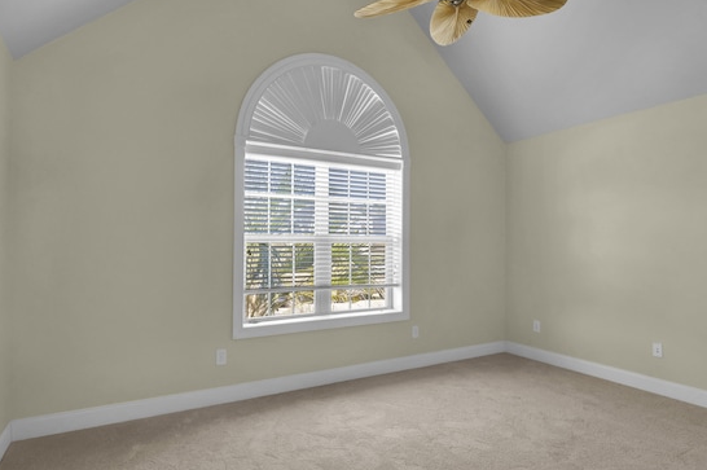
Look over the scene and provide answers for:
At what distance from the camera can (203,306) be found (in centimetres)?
323

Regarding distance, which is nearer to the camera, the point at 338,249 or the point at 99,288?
the point at 99,288

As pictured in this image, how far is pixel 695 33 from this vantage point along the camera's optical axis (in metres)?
3.13

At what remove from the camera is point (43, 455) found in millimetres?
2463

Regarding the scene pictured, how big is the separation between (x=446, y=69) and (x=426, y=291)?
2.26m

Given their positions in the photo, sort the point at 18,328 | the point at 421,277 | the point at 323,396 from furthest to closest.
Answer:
the point at 421,277, the point at 323,396, the point at 18,328

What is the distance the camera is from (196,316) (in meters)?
3.20

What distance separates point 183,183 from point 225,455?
183cm

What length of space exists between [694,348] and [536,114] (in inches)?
94.9

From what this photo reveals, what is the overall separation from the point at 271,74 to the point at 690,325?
378cm

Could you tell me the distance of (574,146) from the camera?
436 centimetres

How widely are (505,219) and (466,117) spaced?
121 centimetres

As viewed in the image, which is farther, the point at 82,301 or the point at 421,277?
the point at 421,277

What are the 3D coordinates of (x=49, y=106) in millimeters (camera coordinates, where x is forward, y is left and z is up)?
(2742, 1917, 809)

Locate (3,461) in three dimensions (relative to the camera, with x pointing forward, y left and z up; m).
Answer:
(2.38, 1.94, -1.26)

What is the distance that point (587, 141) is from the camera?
4250 millimetres

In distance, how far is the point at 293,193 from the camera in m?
3.70

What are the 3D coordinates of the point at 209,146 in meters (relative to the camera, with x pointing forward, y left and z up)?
(3.28, 1.08, 0.65)

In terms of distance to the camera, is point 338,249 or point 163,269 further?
point 338,249

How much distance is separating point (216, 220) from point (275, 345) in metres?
1.09

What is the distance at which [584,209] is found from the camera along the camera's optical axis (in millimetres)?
4283

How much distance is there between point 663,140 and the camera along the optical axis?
12.1 feet

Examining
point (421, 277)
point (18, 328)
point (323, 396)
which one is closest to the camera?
point (18, 328)
